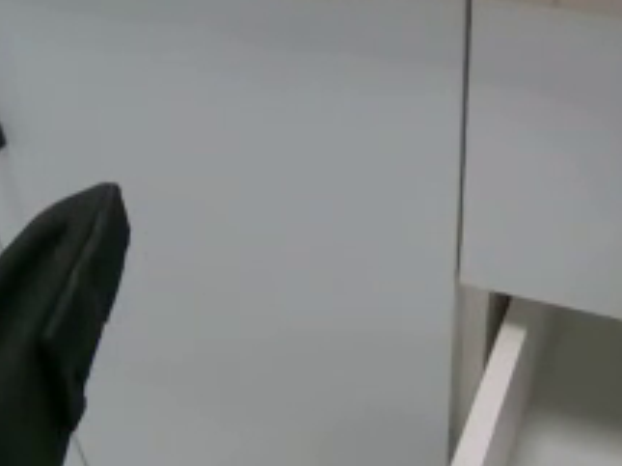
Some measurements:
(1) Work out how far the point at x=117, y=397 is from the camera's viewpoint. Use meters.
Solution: 0.875 m
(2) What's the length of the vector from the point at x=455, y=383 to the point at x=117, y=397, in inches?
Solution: 13.0 in
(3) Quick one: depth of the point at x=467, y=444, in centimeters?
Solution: 59.8 cm
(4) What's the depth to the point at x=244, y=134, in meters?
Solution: 0.626 m
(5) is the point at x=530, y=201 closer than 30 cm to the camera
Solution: no
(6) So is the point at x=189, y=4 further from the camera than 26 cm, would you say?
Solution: yes
